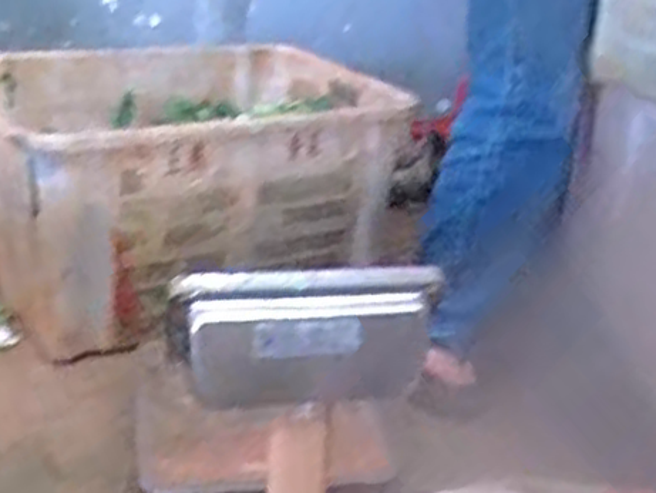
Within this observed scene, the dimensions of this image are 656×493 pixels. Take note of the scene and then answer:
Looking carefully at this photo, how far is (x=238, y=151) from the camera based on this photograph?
4.375 feet

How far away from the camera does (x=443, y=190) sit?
136.0cm

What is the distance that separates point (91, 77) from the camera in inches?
63.43

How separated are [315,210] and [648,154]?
1.816 ft

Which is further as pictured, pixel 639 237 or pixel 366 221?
pixel 366 221

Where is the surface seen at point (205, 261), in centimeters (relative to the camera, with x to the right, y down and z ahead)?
(-18.5, 2.3, 141.4)

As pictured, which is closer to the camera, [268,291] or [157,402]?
[268,291]

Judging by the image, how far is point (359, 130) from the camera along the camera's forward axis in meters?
1.42

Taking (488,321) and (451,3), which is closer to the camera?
(488,321)

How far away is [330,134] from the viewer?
1406mm

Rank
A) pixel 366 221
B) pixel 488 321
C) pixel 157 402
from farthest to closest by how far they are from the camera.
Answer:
pixel 366 221
pixel 488 321
pixel 157 402

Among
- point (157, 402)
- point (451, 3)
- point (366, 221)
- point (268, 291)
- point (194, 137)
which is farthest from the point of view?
point (451, 3)

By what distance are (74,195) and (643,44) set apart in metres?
0.72

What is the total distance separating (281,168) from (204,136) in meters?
0.16

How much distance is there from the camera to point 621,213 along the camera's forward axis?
1.20 meters

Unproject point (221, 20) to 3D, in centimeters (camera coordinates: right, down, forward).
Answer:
(-24.2, -51.2, 212.8)

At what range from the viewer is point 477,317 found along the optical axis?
1418mm

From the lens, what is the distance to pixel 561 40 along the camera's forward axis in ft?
4.09

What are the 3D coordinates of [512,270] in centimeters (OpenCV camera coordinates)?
(26.7, 3.4, 134.7)

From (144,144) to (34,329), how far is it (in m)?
0.33

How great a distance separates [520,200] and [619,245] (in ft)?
0.49

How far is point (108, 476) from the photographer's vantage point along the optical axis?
1149mm

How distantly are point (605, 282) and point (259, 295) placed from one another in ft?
2.20
